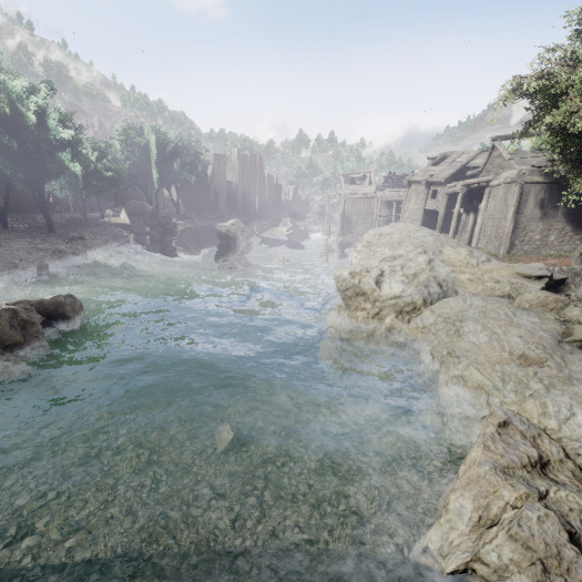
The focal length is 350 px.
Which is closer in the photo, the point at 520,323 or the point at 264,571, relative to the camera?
the point at 264,571

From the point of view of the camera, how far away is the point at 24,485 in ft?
22.4

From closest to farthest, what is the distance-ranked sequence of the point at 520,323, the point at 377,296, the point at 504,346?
the point at 504,346
the point at 520,323
the point at 377,296

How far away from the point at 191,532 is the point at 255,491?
135cm

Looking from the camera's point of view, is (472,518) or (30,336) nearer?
(472,518)

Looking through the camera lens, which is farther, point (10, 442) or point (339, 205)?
point (339, 205)

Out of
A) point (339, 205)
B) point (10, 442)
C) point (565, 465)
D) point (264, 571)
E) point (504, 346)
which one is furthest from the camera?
point (339, 205)

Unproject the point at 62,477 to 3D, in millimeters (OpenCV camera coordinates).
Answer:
(-4702, 3847, 7061)

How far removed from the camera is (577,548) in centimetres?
403

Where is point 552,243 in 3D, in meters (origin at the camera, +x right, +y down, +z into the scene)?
(17.78, -3.16, 24.36)

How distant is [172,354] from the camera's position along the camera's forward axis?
13.2m

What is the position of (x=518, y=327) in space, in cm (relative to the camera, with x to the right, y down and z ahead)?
(641, 106, 994)

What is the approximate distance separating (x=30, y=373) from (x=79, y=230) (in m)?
26.6

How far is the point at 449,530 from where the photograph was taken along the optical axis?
15.9 feet

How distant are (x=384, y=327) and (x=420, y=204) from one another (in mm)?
30396

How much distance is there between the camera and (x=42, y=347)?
35.9 feet

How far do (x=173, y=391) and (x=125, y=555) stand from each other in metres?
5.14

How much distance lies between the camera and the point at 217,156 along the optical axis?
210 feet

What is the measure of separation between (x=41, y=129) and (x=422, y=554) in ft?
107

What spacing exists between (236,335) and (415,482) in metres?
10.2

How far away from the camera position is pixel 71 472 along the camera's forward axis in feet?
23.5

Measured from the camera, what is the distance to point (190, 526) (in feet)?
19.3

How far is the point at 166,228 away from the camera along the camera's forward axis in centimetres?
4006
